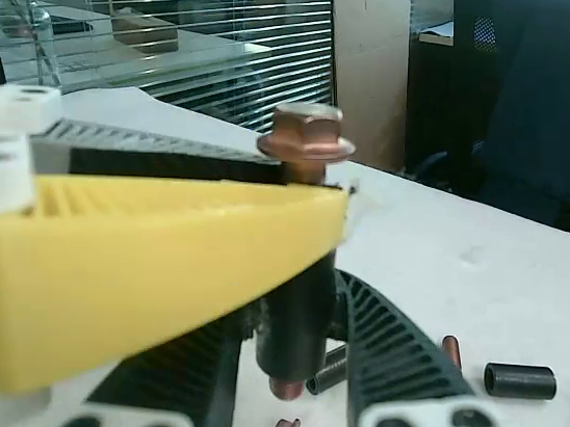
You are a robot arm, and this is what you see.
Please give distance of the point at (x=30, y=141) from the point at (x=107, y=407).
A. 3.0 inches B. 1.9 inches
B
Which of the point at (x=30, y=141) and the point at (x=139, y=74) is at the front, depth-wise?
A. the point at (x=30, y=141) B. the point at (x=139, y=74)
A
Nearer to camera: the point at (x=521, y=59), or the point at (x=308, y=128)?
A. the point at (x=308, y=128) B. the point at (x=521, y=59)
A
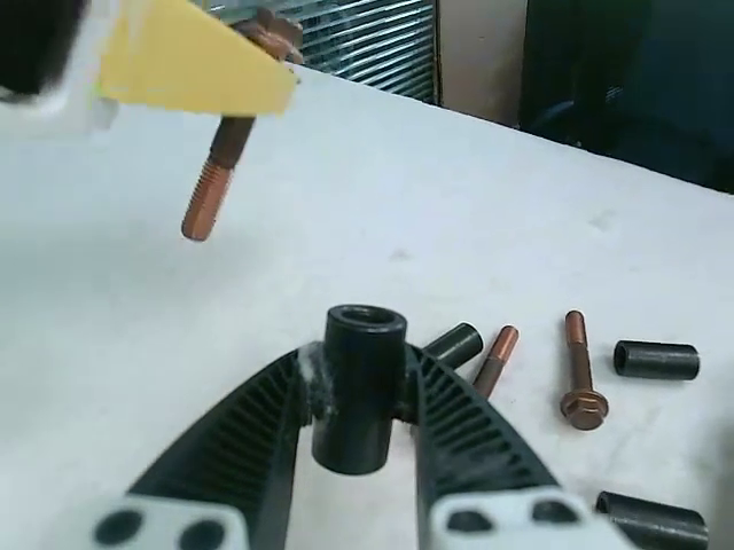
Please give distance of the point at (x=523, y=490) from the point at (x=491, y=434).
0.6 inches
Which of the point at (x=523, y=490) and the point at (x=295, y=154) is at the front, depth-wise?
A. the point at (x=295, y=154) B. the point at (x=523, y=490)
B
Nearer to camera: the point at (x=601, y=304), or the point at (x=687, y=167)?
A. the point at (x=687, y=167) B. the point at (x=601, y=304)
B
